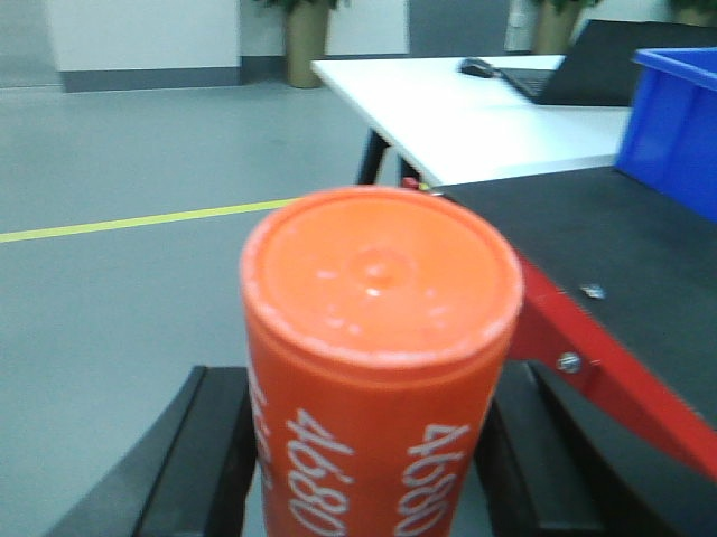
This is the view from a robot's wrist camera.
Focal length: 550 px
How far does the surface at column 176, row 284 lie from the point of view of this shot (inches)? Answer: 71 inches
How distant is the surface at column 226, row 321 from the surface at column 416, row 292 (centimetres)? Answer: 166 centimetres
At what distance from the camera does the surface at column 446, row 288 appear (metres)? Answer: 0.09 metres
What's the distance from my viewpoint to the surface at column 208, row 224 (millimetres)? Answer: 2142 millimetres
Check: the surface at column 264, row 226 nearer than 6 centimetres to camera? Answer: No
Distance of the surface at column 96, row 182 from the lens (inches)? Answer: 92 inches
